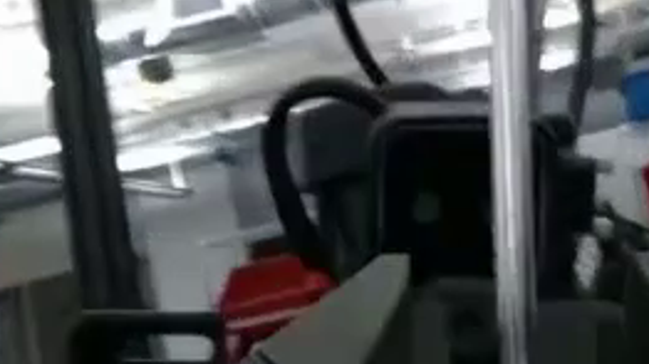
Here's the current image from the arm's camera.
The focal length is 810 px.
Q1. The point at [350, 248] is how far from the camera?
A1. 26.4 cm.

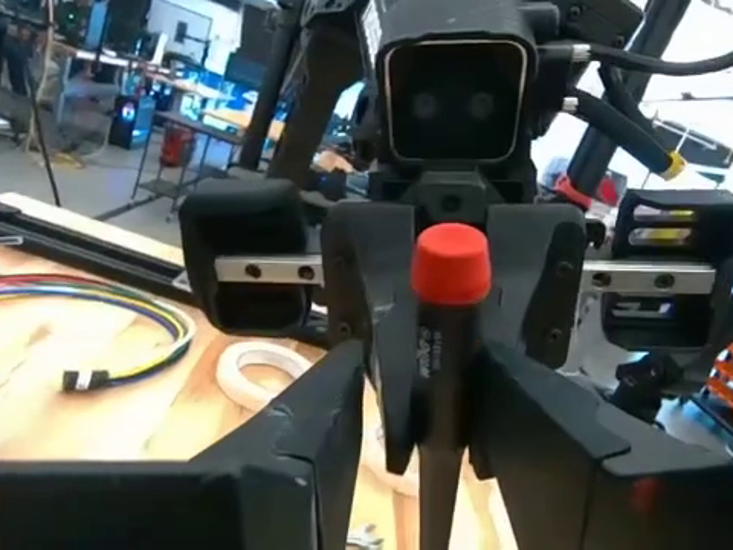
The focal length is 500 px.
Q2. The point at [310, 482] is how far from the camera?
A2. 6.1 cm.

